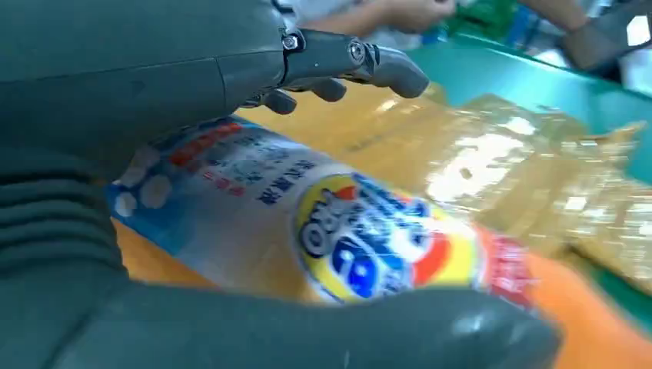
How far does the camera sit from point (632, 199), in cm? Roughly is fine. 20
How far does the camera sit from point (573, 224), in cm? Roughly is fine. 18
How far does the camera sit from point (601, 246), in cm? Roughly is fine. 17
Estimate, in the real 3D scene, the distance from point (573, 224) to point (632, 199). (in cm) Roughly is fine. 5
